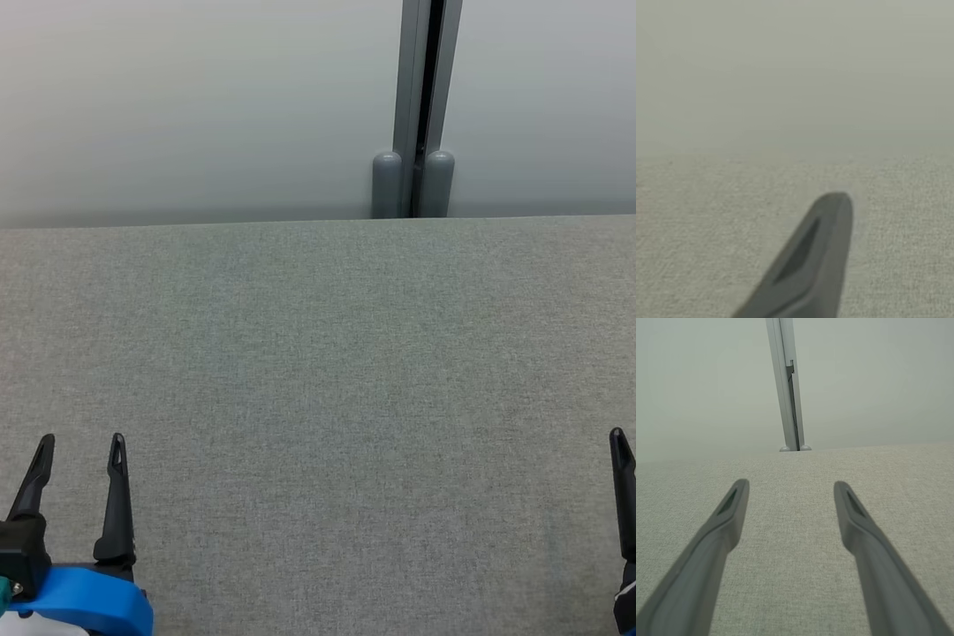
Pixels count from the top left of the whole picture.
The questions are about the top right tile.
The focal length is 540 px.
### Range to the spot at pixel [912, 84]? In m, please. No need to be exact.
Estimated at 0.70m.

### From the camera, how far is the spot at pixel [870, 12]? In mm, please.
677mm from the camera.

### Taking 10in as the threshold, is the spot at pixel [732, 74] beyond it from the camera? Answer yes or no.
Yes.

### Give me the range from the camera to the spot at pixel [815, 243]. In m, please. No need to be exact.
Approximately 0.09m.

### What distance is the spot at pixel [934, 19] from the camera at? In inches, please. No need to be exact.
It's about 26in away.

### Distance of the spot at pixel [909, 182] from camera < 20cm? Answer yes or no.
No.

